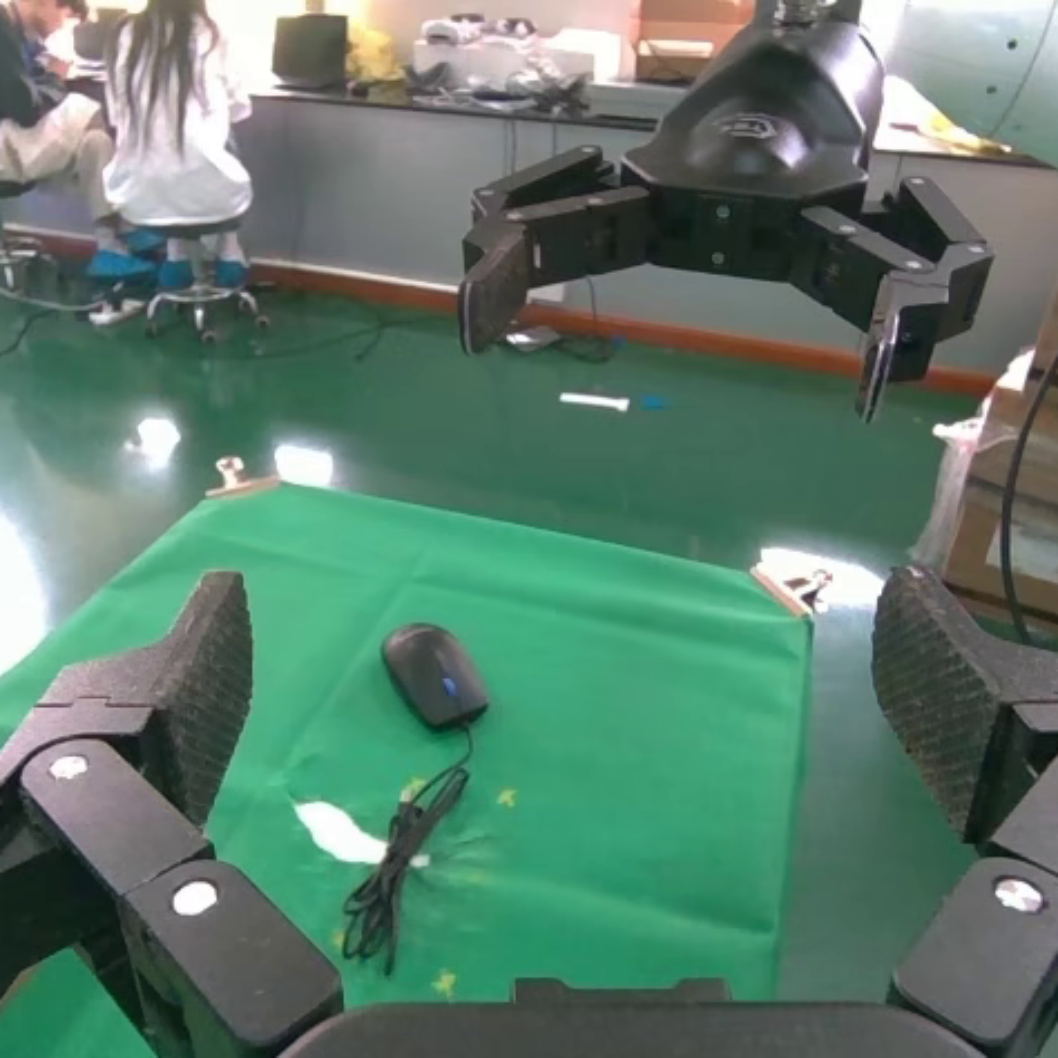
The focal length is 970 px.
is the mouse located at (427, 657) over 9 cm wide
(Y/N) N
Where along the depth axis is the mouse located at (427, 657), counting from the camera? ~724 mm
